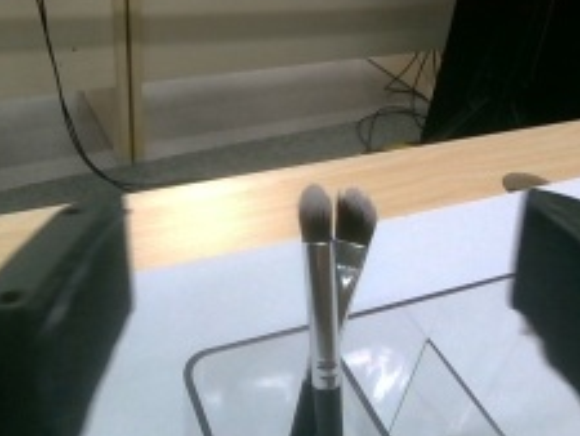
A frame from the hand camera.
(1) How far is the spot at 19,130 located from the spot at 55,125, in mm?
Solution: 103 mm
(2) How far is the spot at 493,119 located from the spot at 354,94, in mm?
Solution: 667 mm
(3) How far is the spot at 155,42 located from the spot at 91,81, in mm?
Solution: 191 mm
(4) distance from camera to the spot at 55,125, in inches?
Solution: 65.3 in
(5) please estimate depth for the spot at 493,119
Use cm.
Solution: 153.6 cm
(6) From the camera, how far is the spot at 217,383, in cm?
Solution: 14.9 cm
